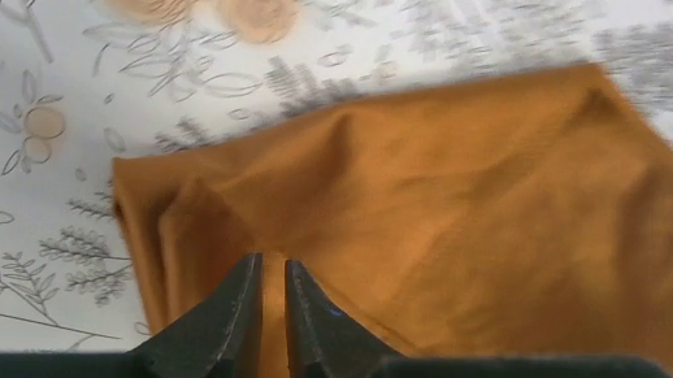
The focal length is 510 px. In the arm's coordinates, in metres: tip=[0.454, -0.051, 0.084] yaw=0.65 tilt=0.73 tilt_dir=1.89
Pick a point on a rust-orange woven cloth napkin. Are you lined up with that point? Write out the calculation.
Rust-orange woven cloth napkin: at (508, 214)
Going straight down, the gripper lands at: (243, 235)
Gap right in the picture ≈ 0.126 m
Gap up in the picture ≈ -0.001 m
Picture right, in the arm's axes = (cos(yaw), sin(yaw)) = (cos(0.65), sin(0.65)) = (0.796, 0.605)
Picture up, in the arm's axes = (-sin(yaw), cos(yaw)) = (-0.605, 0.796)
Move = gap right × picture right + gap up × picture up = 0.126 × (0.796, 0.605) + (-0.001) × (-0.605, 0.796) = (0.101, 0.075) m
Target = tip + move = (0.454, -0.051) + (0.101, 0.075) = (0.555, 0.024) m
Distance to move = √(0.101² + 0.075²) = 0.126 m
Lined up (within 0.02 m)? 0.126 ≥ 0.02, so no
